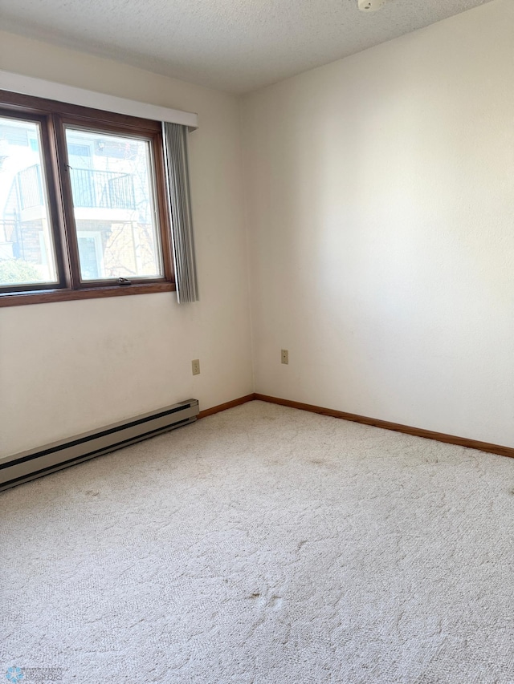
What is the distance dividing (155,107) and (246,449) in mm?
2213

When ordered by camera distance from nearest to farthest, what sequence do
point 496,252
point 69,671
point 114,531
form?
point 69,671 < point 114,531 < point 496,252

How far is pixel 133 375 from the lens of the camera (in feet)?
10.0

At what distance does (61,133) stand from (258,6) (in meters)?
1.25

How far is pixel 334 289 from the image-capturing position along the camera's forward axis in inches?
126

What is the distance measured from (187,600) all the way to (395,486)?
1179 mm

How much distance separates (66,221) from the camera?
265cm

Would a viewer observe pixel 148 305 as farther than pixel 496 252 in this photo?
Yes

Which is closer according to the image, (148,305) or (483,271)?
(483,271)

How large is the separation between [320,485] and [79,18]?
2.61 m

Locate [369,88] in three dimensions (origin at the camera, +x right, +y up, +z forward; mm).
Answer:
(684, 1550, 2811)

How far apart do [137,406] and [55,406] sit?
560mm

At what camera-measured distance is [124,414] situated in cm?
303

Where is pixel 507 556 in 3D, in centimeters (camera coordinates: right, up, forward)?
(94, -81, 173)

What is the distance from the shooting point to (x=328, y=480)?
7.84 feet

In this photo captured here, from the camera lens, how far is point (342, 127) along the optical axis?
9.77ft

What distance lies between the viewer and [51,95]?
8.03 ft

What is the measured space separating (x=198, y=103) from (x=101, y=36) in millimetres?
891

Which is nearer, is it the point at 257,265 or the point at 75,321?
the point at 75,321

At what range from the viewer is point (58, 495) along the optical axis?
91.8 inches

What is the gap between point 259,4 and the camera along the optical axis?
2.20 metres

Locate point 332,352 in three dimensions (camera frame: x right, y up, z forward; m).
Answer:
(0.54, -0.07, 3.29)

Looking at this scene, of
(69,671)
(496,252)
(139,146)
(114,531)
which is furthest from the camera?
(139,146)
